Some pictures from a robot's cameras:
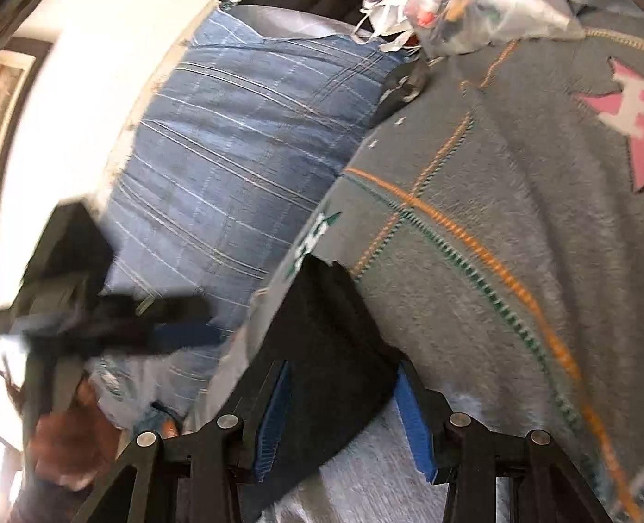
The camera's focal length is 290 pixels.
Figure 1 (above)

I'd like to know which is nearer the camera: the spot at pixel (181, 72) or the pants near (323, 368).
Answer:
The pants near (323, 368).
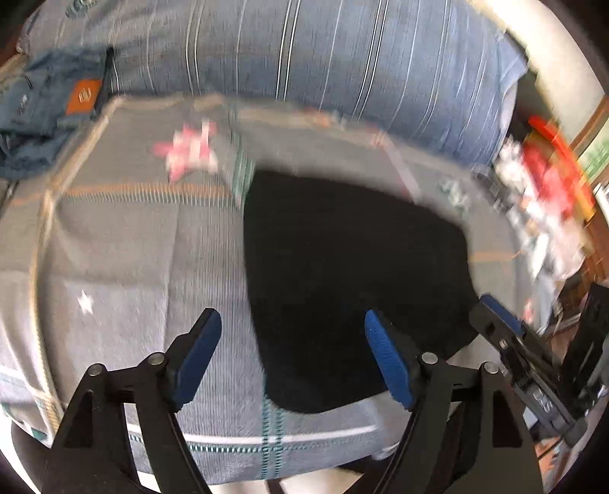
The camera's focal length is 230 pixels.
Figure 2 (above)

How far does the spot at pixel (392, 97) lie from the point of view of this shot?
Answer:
~34.9 cm.
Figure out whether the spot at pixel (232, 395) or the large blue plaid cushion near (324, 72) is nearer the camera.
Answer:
The spot at pixel (232, 395).
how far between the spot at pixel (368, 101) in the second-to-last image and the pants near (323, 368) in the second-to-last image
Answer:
~43.5 cm.
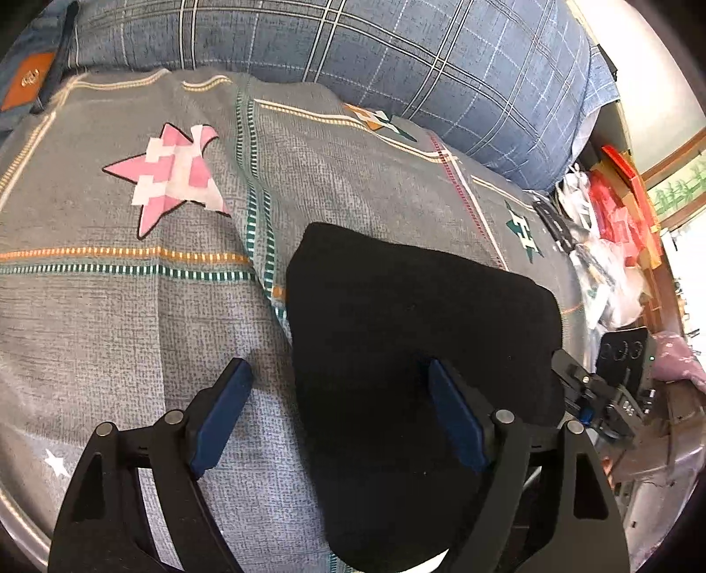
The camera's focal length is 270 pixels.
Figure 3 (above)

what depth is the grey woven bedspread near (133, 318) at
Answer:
~9.8 cm.
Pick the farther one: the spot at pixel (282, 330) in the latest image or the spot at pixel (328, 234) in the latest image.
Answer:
The spot at pixel (328, 234) in the latest image.
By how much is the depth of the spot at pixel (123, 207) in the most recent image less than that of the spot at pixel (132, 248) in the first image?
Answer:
41.5 cm.
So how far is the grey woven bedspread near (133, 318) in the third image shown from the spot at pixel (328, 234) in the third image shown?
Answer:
~11.4 cm.
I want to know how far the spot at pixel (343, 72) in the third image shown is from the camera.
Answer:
~25.2 cm.
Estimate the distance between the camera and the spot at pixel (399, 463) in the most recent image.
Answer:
~11.2 cm.
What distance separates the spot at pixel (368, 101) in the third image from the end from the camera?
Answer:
~42.1 cm.
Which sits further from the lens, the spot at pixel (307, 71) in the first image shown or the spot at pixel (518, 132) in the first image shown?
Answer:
The spot at pixel (307, 71) in the first image shown.
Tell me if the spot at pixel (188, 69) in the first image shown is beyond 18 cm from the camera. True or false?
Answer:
True.
